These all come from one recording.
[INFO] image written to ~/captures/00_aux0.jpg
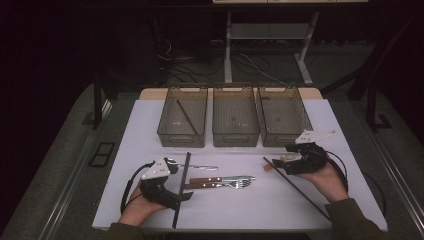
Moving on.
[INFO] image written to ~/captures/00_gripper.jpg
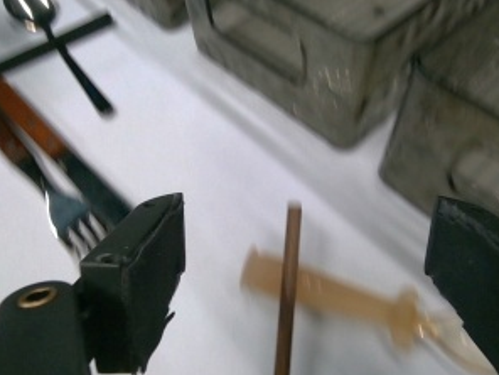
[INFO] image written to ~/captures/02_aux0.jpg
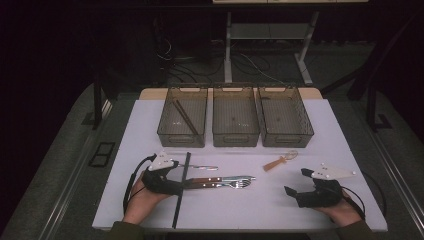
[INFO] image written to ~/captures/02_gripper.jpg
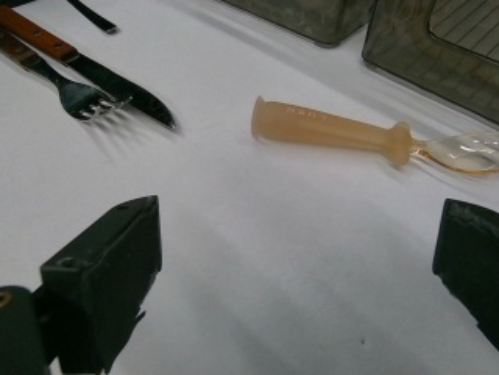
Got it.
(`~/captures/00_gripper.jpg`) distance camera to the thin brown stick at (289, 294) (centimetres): 16.0
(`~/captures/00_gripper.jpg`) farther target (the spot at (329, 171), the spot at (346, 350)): spot at (329, 171)
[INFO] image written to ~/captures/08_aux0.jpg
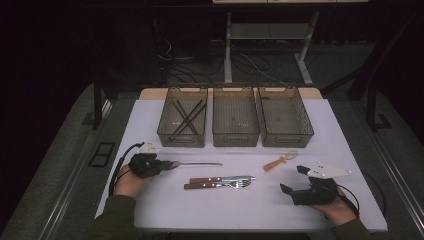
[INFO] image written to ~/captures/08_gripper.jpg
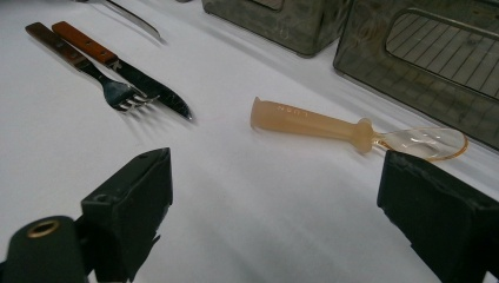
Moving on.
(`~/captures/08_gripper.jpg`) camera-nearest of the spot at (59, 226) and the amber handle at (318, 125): spot at (59, 226)
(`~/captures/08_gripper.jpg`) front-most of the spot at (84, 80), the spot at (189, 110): spot at (189, 110)
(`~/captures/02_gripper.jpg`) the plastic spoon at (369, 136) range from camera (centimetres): 16.5
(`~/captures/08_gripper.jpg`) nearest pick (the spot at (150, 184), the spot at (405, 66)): spot at (150, 184)
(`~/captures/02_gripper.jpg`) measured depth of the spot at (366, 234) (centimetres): 14.1
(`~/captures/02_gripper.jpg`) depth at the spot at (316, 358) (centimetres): 11.4
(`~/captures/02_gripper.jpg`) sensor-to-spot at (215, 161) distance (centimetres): 17.1
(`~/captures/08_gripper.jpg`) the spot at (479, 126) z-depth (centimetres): 16.2
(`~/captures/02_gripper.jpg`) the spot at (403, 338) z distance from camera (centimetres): 11.6
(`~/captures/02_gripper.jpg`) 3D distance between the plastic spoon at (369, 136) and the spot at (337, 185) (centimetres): 3.0
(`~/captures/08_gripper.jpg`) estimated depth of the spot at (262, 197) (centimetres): 14.4
